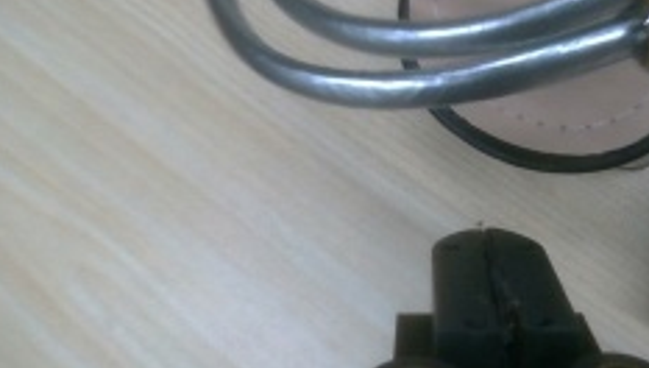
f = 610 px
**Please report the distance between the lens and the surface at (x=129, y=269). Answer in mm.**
Somewhere near 187 mm.

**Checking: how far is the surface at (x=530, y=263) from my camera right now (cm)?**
Depth: 9.0 cm.

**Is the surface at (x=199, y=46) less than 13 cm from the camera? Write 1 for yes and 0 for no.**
0

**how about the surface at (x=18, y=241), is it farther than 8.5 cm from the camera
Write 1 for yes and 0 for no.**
1

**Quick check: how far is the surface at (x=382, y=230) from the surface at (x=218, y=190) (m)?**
roughly 0.049 m

